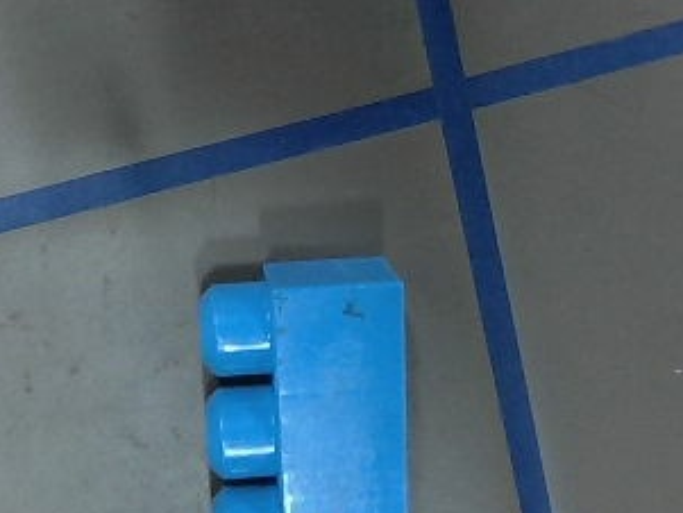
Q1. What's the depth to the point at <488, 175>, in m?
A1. 0.323m

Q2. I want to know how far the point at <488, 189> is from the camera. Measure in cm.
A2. 32.4cm

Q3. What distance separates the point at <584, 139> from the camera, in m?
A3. 0.325m

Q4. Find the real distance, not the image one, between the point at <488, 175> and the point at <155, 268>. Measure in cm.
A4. 10.5cm

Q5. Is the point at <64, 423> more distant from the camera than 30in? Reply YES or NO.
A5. NO

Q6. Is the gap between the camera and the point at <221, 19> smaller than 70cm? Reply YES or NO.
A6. YES

